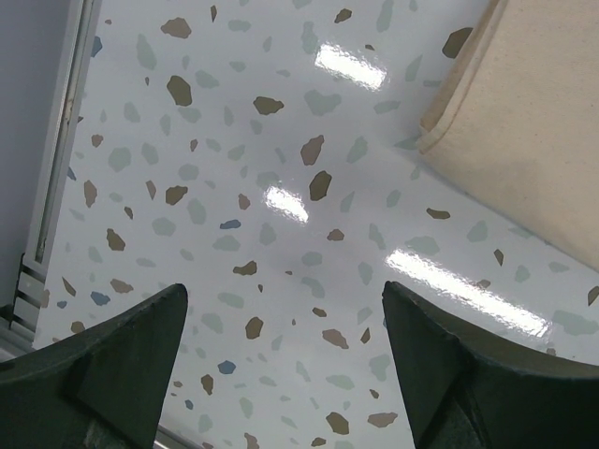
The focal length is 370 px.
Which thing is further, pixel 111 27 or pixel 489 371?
pixel 111 27

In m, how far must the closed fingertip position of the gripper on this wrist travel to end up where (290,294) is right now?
0.113

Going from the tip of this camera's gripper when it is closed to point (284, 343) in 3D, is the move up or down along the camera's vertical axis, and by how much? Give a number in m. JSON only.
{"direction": "down", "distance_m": 0.062}

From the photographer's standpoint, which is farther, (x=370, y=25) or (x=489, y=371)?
(x=370, y=25)

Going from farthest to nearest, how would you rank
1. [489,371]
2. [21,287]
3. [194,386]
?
[21,287] > [194,386] > [489,371]

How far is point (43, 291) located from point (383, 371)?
1.037 ft

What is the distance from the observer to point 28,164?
0.297 m

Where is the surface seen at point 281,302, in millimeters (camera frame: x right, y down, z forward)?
(-17, 54, 263)

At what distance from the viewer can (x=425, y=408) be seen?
0.101 m

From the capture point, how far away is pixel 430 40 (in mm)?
200

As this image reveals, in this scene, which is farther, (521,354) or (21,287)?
(21,287)

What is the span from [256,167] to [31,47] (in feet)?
0.617

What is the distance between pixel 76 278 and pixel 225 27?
23.2 centimetres

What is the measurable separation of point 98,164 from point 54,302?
0.138 meters

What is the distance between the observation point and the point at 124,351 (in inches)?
3.70

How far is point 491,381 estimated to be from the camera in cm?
6.6

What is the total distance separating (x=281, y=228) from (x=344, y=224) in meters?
0.044

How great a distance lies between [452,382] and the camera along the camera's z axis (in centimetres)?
8.3

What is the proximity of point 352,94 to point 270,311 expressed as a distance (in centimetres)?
15.8

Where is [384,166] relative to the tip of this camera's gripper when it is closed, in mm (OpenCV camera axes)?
(56, -61, 74)

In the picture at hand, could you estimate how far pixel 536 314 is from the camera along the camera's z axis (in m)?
0.223

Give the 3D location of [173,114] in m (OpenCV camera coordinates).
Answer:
(-0.089, -0.077, 0.246)

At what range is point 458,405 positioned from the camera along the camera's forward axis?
3.17 inches

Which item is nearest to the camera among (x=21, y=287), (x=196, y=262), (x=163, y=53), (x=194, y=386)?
(x=163, y=53)

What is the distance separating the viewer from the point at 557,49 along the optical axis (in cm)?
18.5

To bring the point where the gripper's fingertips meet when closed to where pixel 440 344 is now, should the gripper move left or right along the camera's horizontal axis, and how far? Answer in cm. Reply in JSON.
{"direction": "right", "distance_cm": 4.2}

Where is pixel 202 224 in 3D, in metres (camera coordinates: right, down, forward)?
(-0.074, -0.002, 0.262)
